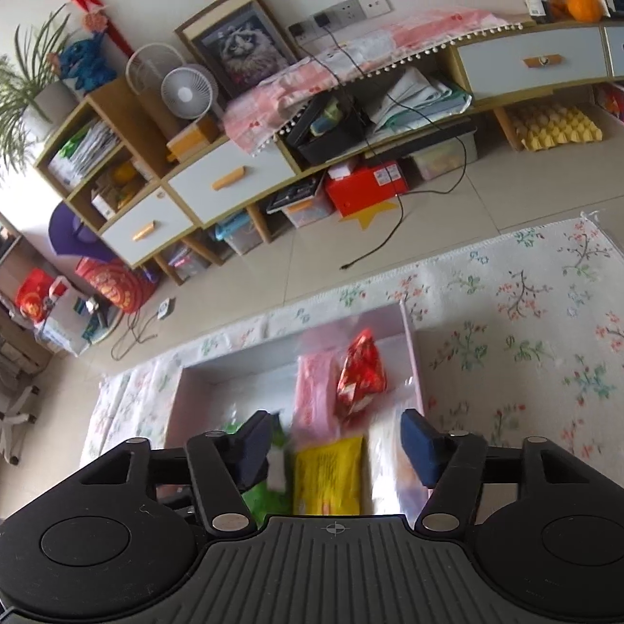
Input: In this photo, which way must the red snack packet travel vertically to reach the yellow snack pack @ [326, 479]: up or down?
1: up
2: down
Output: 2
Input: Would a 1.7 centimeters gap between the fingers be too small for the red snack packet?
1: Yes
2: No
Output: 1
